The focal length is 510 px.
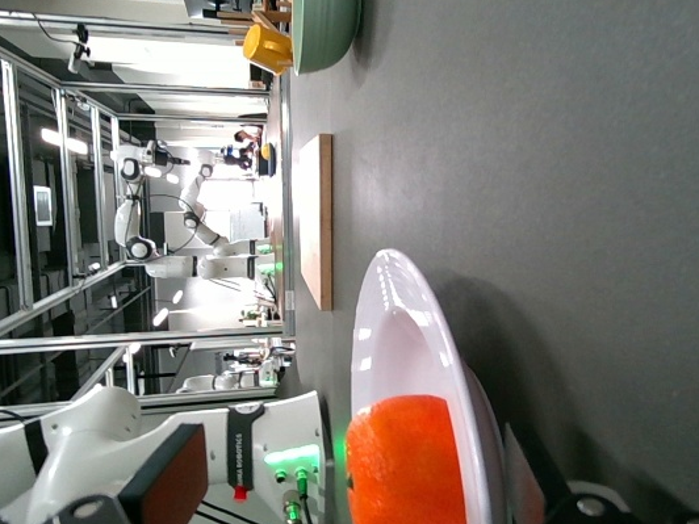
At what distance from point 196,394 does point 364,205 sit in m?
1.11

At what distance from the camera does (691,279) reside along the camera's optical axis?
0.11 meters

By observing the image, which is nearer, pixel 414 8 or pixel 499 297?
pixel 499 297

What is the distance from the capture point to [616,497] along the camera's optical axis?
0.14m

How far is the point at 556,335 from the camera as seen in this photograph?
169 mm

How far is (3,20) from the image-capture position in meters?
1.79

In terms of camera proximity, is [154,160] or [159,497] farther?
[154,160]

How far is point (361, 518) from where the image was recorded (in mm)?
204

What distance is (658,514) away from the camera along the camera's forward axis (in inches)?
4.93

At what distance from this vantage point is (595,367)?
149mm

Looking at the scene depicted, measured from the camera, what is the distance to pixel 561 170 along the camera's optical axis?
16.3 centimetres

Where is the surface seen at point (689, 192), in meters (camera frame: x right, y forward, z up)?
(0.079, 0.113, 0.016)

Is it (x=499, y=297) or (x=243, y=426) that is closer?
(x=499, y=297)

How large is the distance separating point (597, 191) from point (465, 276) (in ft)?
0.34

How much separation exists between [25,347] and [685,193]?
7.228 ft

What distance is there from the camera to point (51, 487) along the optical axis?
0.65m

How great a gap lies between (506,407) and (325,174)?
48.5 centimetres

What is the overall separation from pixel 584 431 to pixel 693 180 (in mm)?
84

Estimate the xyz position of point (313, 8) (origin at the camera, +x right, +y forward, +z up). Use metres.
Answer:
(-0.030, 0.431, 0.216)

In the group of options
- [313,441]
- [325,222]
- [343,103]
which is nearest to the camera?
[343,103]

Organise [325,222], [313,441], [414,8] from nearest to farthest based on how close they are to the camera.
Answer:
[414,8] < [325,222] < [313,441]

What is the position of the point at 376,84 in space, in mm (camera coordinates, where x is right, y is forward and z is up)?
(22, 410, 144)

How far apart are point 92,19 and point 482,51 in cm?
203.0
